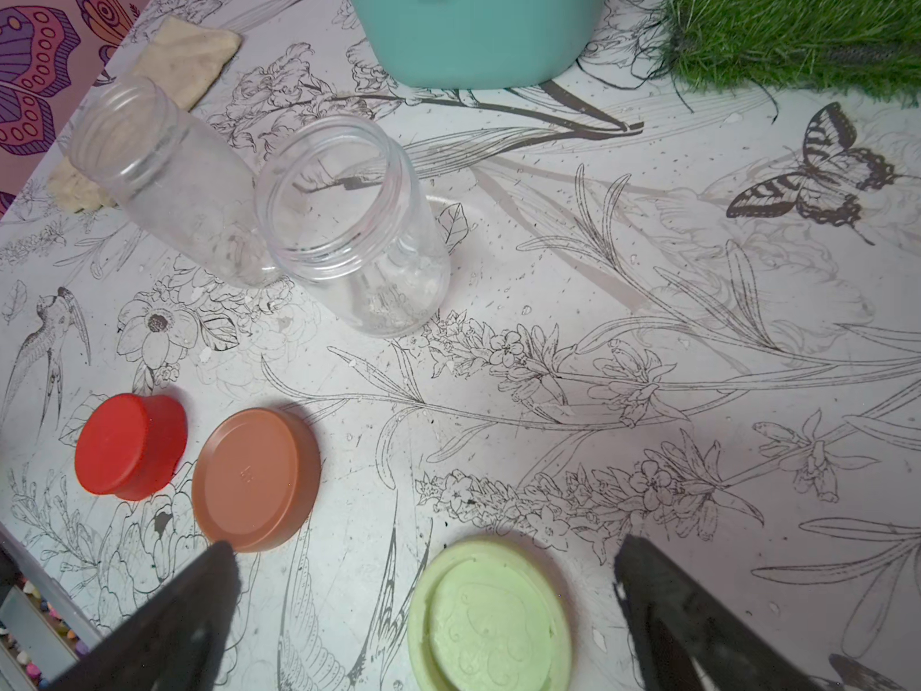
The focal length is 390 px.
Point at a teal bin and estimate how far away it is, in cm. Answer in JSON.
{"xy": [450, 44], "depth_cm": 27.8}
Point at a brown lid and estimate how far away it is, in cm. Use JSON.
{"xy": [257, 474], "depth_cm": 24.6}
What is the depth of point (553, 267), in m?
0.25
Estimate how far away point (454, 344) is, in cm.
25.4
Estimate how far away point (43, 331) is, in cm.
37.8
